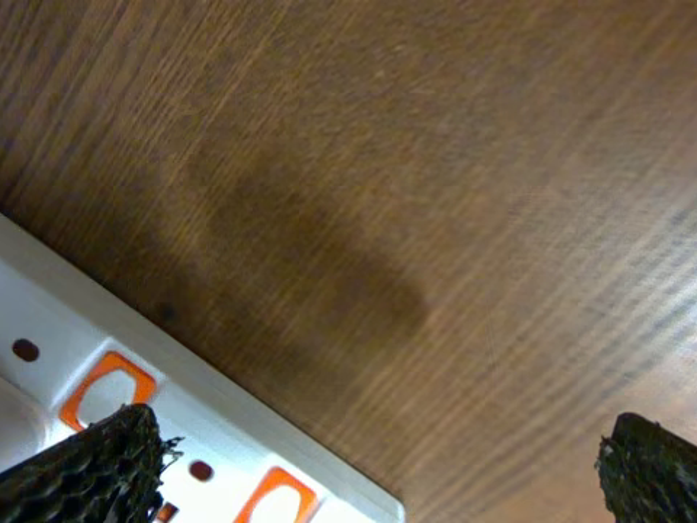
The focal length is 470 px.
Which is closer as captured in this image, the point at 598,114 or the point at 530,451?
the point at 598,114

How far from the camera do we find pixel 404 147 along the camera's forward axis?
131 mm

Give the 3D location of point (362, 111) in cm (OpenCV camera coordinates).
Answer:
(0.4, -4.2, 13.0)

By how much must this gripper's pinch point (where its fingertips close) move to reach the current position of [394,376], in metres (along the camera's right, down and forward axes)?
(0.007, 0.001, 0.050)

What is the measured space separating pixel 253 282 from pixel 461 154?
7.1 cm

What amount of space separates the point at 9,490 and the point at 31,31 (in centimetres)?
12.7

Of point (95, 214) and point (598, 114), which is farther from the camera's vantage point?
point (95, 214)

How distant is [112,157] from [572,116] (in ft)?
0.430

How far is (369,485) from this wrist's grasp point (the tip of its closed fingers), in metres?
0.065

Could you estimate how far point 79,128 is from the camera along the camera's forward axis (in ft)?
0.464

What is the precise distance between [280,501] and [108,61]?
0.131m

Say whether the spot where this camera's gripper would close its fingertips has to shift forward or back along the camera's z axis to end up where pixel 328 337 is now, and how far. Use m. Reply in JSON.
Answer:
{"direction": "forward", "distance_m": 0.050}

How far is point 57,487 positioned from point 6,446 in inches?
2.04

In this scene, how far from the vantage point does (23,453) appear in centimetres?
11.3

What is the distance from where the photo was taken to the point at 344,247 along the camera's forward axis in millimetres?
138

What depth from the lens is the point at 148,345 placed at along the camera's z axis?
138mm

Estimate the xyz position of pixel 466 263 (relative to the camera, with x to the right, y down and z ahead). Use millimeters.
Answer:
(35, 1, 135)

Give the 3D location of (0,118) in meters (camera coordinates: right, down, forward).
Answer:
(-0.099, -0.041, 0.142)

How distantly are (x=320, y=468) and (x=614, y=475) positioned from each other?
0.082 m

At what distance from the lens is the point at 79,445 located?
7.8cm

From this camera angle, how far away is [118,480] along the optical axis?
0.085 m

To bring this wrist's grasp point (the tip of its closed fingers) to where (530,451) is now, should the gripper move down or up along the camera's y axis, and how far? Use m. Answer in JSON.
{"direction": "down", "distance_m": 0.026}

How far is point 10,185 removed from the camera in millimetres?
146

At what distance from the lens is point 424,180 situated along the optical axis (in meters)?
0.132
